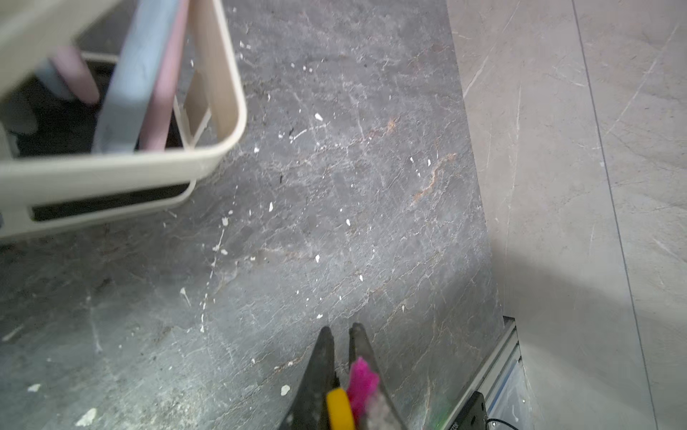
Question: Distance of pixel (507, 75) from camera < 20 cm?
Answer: No.

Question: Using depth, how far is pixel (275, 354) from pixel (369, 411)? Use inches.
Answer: 6.1 in.

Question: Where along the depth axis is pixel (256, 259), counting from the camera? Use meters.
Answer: 0.187 m.

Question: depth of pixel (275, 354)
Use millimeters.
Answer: 188 mm.

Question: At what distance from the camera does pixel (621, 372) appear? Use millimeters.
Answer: 415 mm.

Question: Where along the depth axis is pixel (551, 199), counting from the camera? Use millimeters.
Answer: 460 mm.

